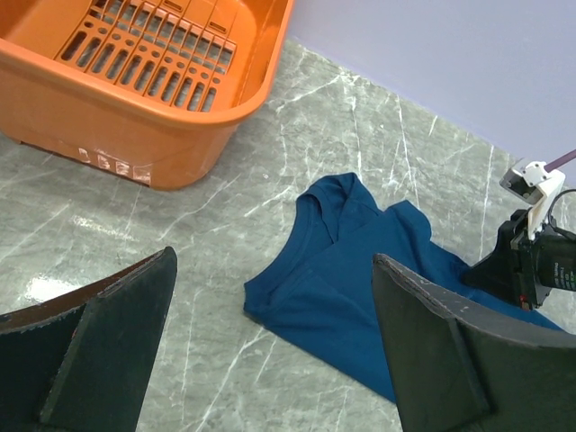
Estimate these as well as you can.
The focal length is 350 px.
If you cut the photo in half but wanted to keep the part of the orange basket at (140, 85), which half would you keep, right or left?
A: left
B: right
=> A
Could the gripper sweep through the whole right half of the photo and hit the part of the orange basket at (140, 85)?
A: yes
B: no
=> B
